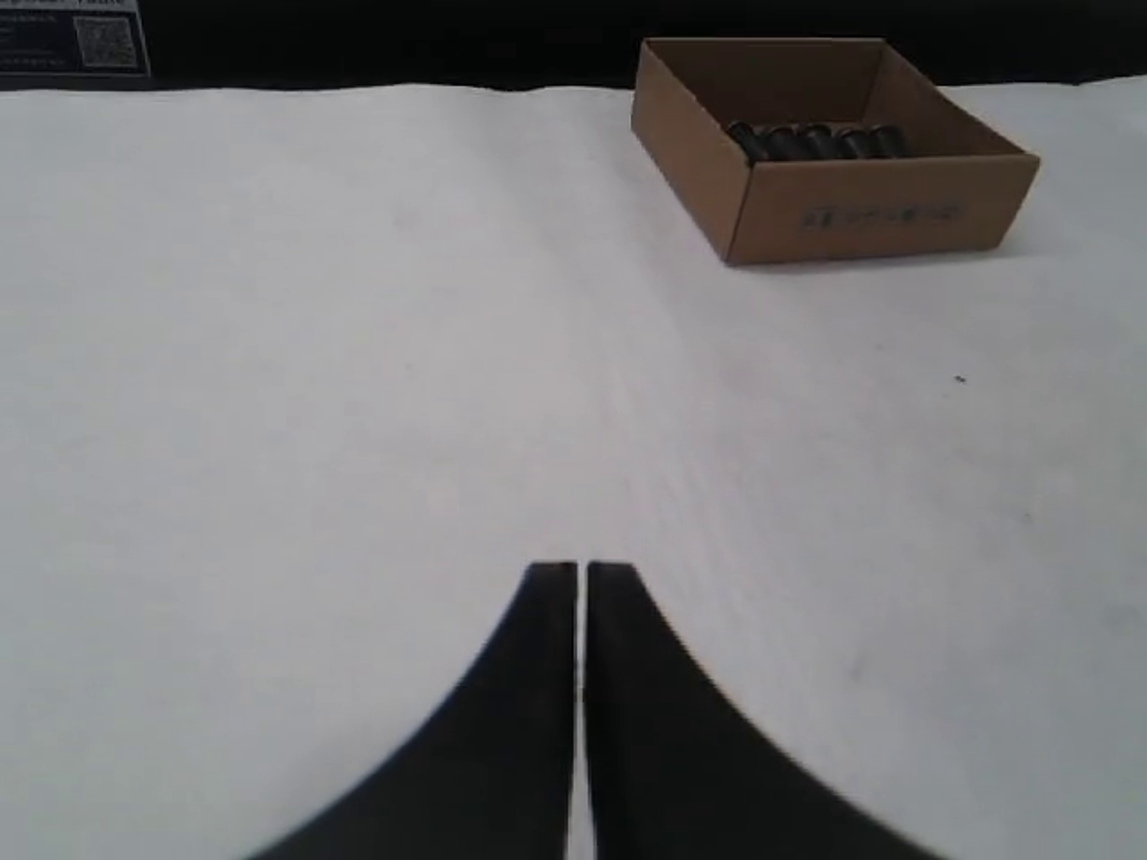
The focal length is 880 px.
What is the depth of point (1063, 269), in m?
0.447
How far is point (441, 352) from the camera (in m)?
0.353
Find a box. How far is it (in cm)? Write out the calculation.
Pixel: (879, 215)
Edges: (646, 152), (1026, 152)
Span in the image = 1026 - 646 = 380 px
True span ≈ 18.6 cm
Distance from the camera = focal length * true span / span in the image = 880 * 18.6 / 380 = 43.1 cm
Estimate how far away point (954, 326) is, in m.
0.398
